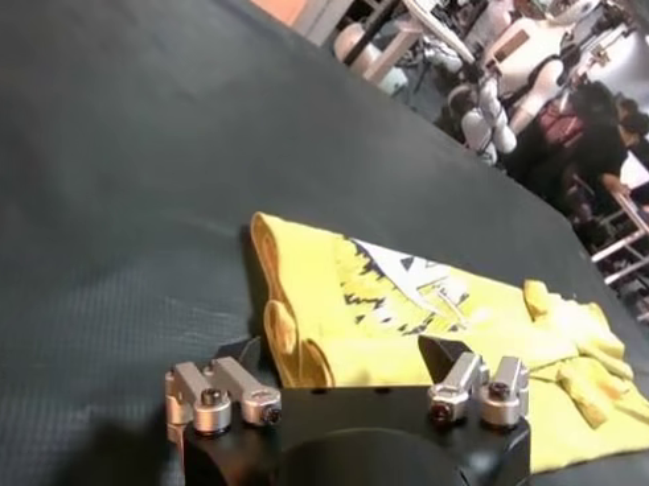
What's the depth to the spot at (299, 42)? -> 51.3 cm, roughly.
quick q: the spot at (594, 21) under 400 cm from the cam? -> Yes
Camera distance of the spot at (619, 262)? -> Approximately 346.3 cm.
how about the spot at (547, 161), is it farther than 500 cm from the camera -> No
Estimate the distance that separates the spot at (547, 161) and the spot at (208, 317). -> 339.3 cm
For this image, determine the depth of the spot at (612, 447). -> Approximately 41.3 cm.
